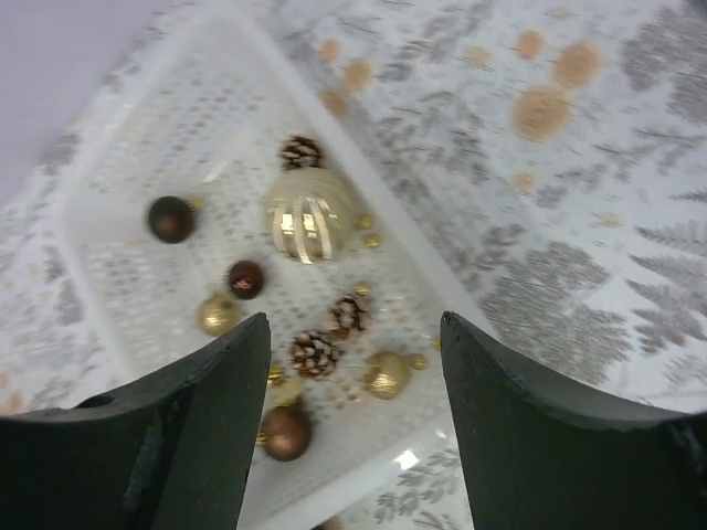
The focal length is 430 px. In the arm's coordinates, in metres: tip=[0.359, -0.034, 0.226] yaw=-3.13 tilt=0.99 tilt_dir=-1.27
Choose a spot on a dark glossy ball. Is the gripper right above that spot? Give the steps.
Dark glossy ball: at (285, 425)
Going straight down, the gripper lands at: (466, 307)
Error right in the picture ≈ -0.140 m
Error up in the picture ≈ -0.096 m
Picture right, in the arm's axes = (cos(yaw), sin(yaw)) = (cos(-3.13), sin(-3.13)) = (-1.000, -0.012)
Picture up, in the arm's axes = (-sin(yaw), cos(yaw)) = (0.012, -1.000)
Move = error right × picture right + error up × picture up = -0.140 × (-1.000, -0.012) + (-0.096) × (0.012, -1.000) = (0.139, 0.098) m
Target = tip + move = (0.359, -0.034) + (0.139, 0.098) = (0.498, 0.064) m
Length of the move = √(0.139² + 0.098²) = 0.170 m
Lined up (within 0.02 m)? 0.170 ≥ 0.02, so no
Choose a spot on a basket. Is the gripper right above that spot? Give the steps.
Basket: at (202, 126)
Going straight down, the gripper lands at: (466, 307)
Error right in the picture ≈ -0.243 m
Error up in the picture ≈ 0.177 m
Picture right, in the arm's axes = (cos(yaw), sin(yaw)) = (cos(-3.13), sin(-3.13)) = (-1.000, -0.012)
Picture up, in the arm's axes = (-sin(yaw), cos(yaw)) = (0.012, -1.000)
Move = error right × picture right + error up × picture up = -0.243 × (-1.000, -0.012) + 0.177 × (0.012, -1.000) = (0.245, -0.174) m
Target = tip + move = (0.359, -0.034) + (0.245, -0.174) = (0.604, -0.208) m
Length of the move = √(0.245² + (-0.174)²) = 0.301 m
Lined up (within 0.02 m)? 0.301 ≥ 0.02, so no
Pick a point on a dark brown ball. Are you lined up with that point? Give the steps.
Dark brown ball: at (170, 214)
Going straight down, the gripper lands at: (466, 307)
Error right in the picture ≈ -0.265 m
Error up in the picture ≈ 0.088 m
Picture right, in the arm's axes = (cos(yaw), sin(yaw)) = (cos(-3.13), sin(-3.13)) = (-1.000, -0.012)
Picture up, in the arm's axes = (-sin(yaw), cos(yaw)) = (0.012, -1.000)
Move = error right × picture right + error up × picture up = -0.265 × (-1.000, -0.012) + 0.088 × (0.012, -1.000) = (0.266, -0.085) m
Target = tip + move = (0.359, -0.034) + (0.266, -0.085) = (0.625, -0.119) m
Length of the move = √(0.266² + (-0.085)²) = 0.279 m
Lined up (within 0.02 m)? 0.279 ≥ 0.02, so no
